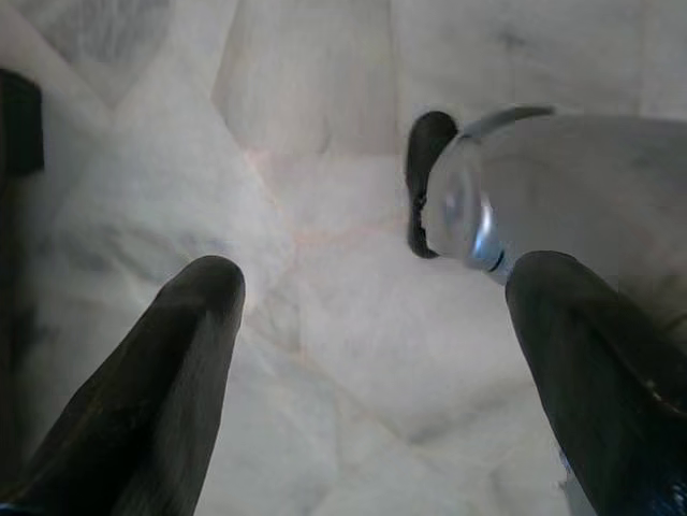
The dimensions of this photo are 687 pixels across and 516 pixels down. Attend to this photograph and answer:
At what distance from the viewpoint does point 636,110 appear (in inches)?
21.88

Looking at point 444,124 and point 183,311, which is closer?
point 183,311

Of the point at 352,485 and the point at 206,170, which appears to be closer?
the point at 206,170

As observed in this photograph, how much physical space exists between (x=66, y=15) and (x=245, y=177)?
299 millimetres

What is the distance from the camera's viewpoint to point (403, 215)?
0.59m

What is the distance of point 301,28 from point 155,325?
55.7cm

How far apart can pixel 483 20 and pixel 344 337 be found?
1.490 feet

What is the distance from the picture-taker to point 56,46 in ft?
1.81

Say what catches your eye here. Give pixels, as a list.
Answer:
- silver robot leg (537, 204)

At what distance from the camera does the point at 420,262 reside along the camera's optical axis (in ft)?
1.97

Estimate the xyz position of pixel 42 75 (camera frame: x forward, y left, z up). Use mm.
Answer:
(559, 397, 243)

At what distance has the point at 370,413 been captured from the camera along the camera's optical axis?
663 millimetres

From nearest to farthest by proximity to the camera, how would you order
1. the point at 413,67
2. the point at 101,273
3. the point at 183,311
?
the point at 183,311, the point at 413,67, the point at 101,273

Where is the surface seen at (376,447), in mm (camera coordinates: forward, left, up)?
(679, -47, -292)

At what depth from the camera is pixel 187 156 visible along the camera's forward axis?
0.58m

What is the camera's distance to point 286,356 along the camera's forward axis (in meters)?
0.64

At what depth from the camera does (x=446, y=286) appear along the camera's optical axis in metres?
0.61

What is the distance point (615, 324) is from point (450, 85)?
54.3 centimetres
